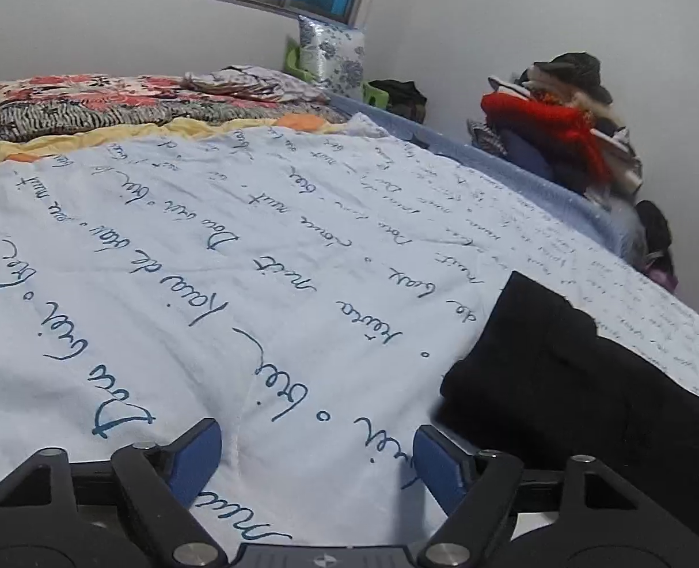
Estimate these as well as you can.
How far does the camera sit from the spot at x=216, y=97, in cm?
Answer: Approx. 101.0 cm.
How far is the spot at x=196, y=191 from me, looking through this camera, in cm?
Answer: Approx. 36.7 cm.
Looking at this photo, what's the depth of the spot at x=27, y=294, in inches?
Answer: Approx. 7.2 in.
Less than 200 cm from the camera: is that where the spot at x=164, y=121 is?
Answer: Yes.
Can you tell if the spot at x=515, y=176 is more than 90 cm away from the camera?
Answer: Yes.
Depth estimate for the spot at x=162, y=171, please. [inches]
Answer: Approx. 15.7 in.
